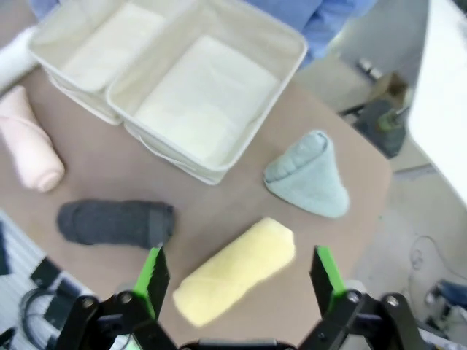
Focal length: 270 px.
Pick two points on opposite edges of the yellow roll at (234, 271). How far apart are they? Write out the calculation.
Real size ≈ 8.4 cm
Edge pixels: (219, 251), (249, 290)
Size in pixels = √((249 − 219)² + (290 − 251)²) = 49 px
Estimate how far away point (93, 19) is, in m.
0.43
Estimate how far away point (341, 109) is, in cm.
161.0
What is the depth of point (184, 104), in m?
0.49
